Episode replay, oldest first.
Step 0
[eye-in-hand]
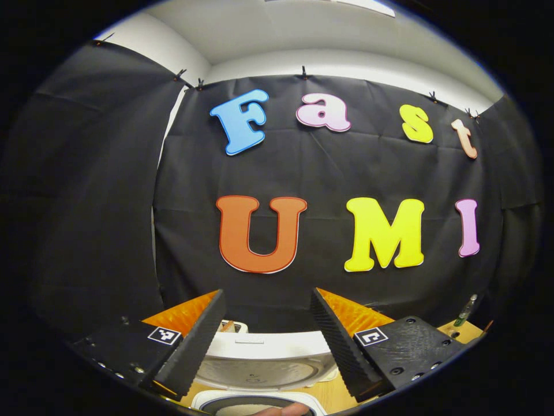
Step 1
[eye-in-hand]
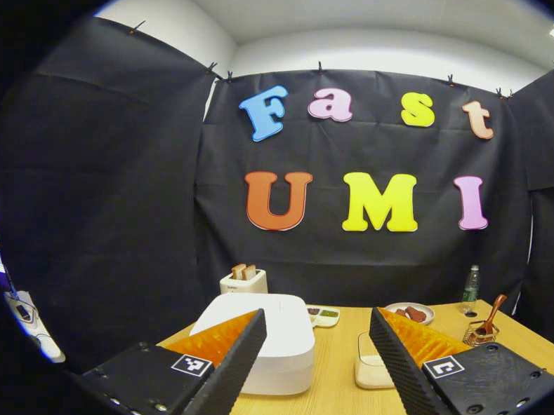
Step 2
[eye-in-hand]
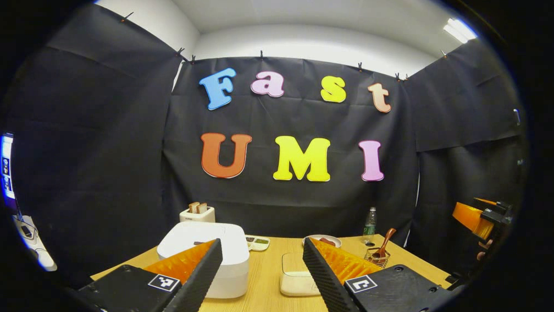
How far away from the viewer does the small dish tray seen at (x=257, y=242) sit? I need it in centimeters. Close to 72.9cm.
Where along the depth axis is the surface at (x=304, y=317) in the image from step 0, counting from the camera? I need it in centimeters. About 55.5cm.
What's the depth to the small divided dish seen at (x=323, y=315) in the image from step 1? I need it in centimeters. 70.4cm.
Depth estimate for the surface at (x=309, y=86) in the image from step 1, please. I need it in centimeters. Roughly 105.2cm.
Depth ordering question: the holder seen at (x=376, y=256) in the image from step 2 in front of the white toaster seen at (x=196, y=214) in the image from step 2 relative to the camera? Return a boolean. true
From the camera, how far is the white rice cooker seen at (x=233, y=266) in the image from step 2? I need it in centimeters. About 28.3cm from the camera.
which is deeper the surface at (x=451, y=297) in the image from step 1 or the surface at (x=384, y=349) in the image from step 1 The surface at (x=451, y=297) in the image from step 1 sits farther back.
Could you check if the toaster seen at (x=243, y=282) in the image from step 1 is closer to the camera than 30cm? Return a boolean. false
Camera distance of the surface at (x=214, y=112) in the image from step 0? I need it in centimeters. About 70.9cm.
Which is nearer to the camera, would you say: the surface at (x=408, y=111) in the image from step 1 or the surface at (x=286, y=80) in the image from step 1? The surface at (x=408, y=111) in the image from step 1 sits closer.
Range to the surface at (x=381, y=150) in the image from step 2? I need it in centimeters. I'd say 103.0cm.
